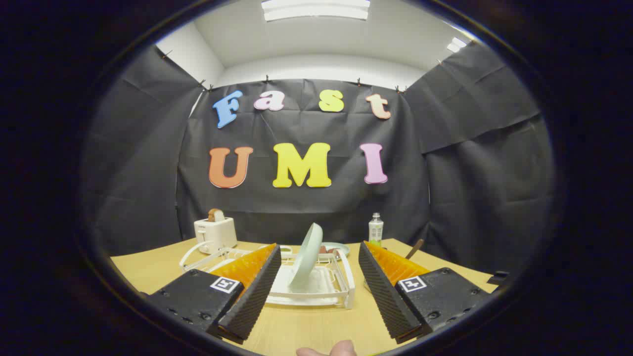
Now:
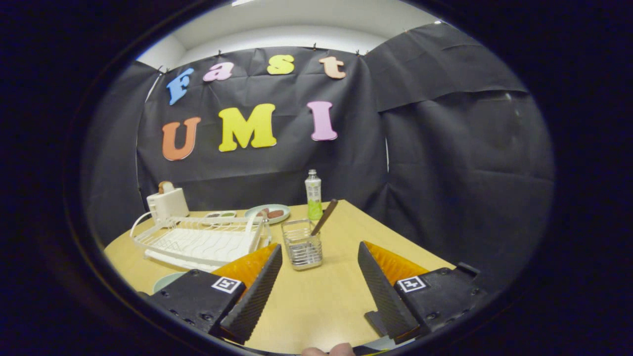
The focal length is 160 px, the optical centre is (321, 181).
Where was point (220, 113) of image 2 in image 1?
[275, 148]
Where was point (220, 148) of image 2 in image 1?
[274, 183]
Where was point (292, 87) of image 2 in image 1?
[344, 126]
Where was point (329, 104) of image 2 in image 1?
[379, 146]
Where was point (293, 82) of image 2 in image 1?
[345, 121]
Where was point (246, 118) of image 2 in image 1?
[302, 156]
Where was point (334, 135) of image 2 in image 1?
[385, 179]
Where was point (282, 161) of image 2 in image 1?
[336, 202]
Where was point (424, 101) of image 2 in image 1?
[463, 142]
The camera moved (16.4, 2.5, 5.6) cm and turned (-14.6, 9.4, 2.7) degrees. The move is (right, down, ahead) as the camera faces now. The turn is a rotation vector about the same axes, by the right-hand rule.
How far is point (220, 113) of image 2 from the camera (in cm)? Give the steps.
In image 1: (275, 148)
Lens distortion: too large to triangulate
Depth by eye ≈ 73.8 cm
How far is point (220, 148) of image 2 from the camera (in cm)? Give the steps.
In image 1: (274, 183)
Lens distortion: too large to triangulate
Depth by eye ≈ 76.9 cm
